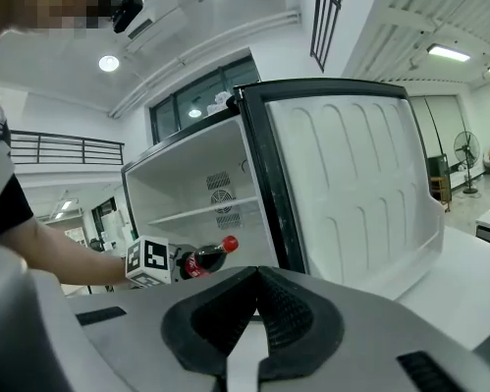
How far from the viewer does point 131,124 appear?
11.993 ft

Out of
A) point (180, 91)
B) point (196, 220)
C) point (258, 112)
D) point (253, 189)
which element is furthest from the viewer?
point (180, 91)

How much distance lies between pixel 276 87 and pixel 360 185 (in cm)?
21.2

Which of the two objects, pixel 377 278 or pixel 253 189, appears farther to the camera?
pixel 253 189

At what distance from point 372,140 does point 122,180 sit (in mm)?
627

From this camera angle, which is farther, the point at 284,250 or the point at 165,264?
the point at 165,264

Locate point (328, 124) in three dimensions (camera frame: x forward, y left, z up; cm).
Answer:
(20.6, -13.4, 11.7)

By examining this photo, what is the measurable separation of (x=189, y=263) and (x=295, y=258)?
222 mm

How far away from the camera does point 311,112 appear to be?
0.205 meters

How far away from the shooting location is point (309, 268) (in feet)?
0.641

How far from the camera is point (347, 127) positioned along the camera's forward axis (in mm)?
206

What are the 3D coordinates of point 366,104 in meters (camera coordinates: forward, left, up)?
(0.205, -0.230, 0.178)

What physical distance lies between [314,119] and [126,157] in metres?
5.191

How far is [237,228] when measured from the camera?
1.667 ft

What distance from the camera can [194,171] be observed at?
509 mm

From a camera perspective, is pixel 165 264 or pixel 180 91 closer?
pixel 165 264

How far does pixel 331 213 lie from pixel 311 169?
2.99 inches

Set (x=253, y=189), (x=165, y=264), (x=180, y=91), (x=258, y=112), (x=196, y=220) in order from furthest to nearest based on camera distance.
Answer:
(x=180, y=91) → (x=196, y=220) → (x=253, y=189) → (x=165, y=264) → (x=258, y=112)

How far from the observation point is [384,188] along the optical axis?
0.208m

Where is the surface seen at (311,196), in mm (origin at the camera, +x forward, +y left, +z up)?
(205, -98, 0)

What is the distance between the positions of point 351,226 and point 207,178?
0.453 metres

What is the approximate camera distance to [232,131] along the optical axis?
0.307 m

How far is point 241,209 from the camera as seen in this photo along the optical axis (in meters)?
0.497
